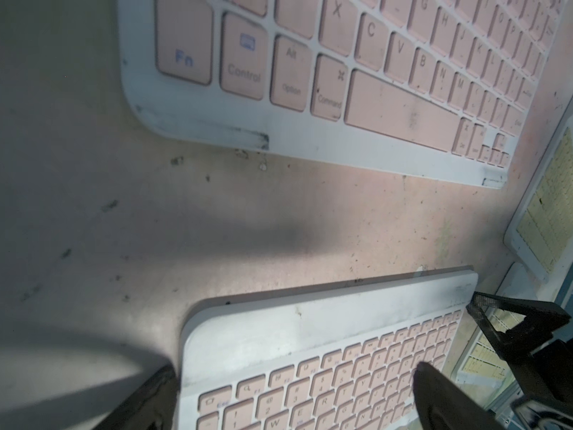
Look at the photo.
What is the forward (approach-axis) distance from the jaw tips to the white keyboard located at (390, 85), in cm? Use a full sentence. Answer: The white keyboard located at (390, 85) lies ahead of the gripper tips, along the gripper axis, by 5.5cm.
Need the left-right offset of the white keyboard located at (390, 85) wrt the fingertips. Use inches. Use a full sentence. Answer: Measured left/right from the fingertips, the white keyboard located at (390, 85) sits 1.6in right.
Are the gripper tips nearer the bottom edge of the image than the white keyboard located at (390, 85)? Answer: Yes.
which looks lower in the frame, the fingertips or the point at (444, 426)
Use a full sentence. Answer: The point at (444, 426) is lower in the frame.
